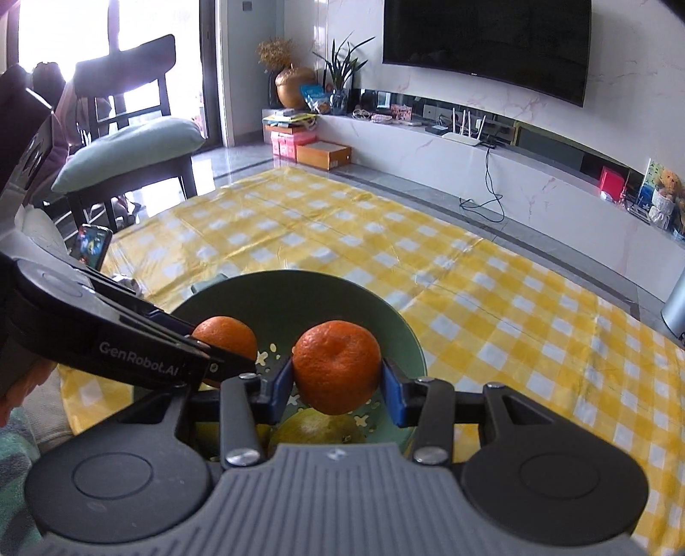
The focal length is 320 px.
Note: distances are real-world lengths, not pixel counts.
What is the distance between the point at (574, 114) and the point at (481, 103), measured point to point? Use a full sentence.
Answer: The distance from the point at (574, 114) to the point at (481, 103) is 21.5 in.
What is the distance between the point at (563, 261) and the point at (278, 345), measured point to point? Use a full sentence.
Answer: The distance from the point at (563, 261) to the point at (278, 345) is 55.9 in.
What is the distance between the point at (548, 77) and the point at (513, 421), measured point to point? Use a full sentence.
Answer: The distance from the point at (548, 77) to the point at (513, 421) is 69.4 in.
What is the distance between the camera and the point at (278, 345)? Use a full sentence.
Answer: From where the picture was taken, the point at (278, 345) is about 11.8 in away.
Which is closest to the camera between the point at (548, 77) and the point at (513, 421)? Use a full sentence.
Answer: Of the point at (548, 77) and the point at (513, 421), the lower depth value goes to the point at (513, 421).
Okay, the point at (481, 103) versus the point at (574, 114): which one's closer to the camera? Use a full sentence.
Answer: Comparing the point at (481, 103) and the point at (574, 114), the smaller distance from the camera belongs to the point at (574, 114).
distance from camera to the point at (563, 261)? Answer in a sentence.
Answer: The distance from the camera to the point at (563, 261) comes out to 47.1 in.
